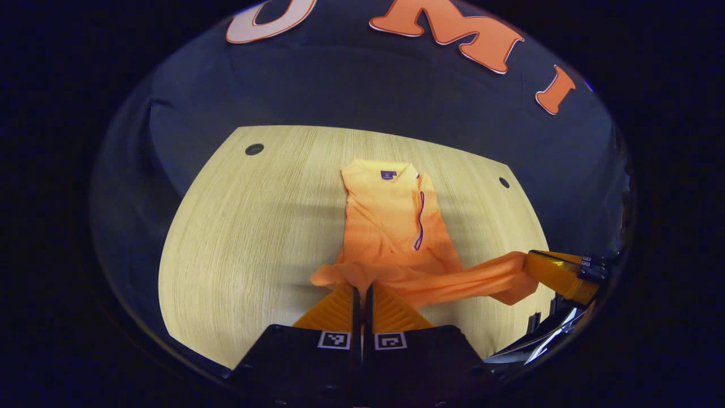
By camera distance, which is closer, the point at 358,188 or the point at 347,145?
the point at 358,188

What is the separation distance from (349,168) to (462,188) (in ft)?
1.01

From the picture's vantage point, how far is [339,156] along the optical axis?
0.45 meters

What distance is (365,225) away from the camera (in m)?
0.33

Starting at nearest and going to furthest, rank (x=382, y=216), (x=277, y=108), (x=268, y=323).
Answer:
1. (x=268, y=323)
2. (x=382, y=216)
3. (x=277, y=108)

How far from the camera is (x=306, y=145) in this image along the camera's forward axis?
46.2 cm

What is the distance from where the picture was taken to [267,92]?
376mm

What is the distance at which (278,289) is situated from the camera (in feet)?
0.79

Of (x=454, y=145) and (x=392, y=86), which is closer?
(x=392, y=86)

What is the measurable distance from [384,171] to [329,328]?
15.74 inches

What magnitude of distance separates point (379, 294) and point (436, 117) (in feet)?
1.76

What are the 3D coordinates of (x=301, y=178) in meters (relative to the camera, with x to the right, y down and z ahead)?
(-0.139, -0.077, 0.390)

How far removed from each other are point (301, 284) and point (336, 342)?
22.3 centimetres

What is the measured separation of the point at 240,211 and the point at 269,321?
0.25m

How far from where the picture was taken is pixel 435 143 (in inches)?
21.40

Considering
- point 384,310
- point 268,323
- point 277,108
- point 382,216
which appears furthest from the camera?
point 277,108

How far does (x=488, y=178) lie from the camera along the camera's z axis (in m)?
0.49

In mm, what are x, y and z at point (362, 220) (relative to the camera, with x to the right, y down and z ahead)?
(0, 26, 336)

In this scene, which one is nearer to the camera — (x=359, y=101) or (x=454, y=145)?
(x=359, y=101)

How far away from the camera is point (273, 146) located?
0.45 metres

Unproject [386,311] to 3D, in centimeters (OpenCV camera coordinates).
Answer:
(1.5, 7.3, 9.5)

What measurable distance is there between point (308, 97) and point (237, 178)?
31.8cm

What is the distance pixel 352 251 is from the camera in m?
0.29
